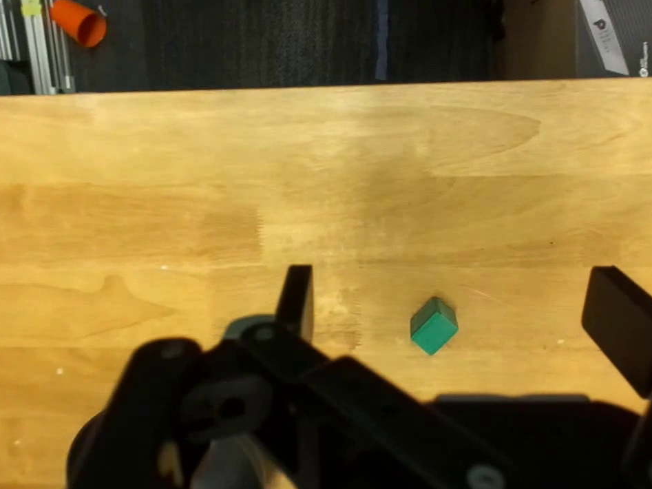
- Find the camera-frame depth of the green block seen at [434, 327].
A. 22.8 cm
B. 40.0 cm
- B
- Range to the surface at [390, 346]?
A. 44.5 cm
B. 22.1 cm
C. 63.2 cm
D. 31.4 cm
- A
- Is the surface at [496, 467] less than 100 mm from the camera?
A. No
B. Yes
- B
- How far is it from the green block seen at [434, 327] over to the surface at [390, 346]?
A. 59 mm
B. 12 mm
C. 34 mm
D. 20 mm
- A
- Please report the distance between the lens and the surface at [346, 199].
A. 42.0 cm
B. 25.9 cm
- A
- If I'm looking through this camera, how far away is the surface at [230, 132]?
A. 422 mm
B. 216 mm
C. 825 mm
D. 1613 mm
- A
